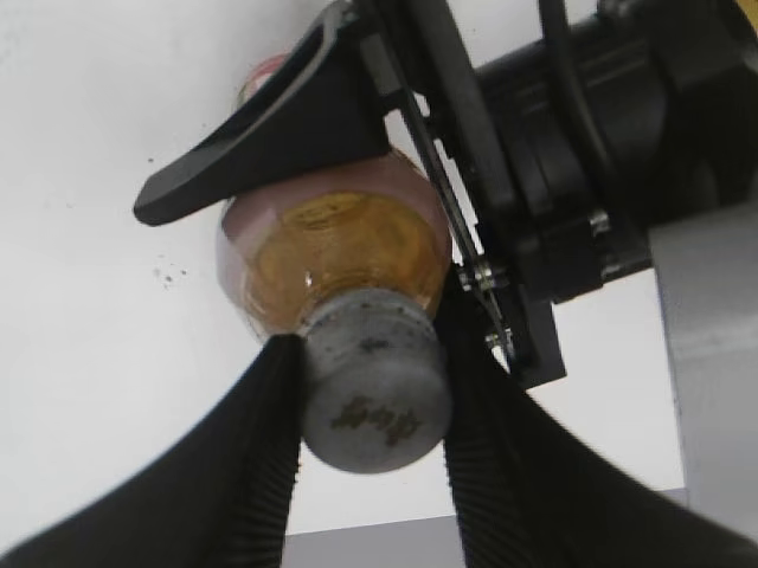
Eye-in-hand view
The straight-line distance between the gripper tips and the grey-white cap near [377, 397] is 2 centimeters.
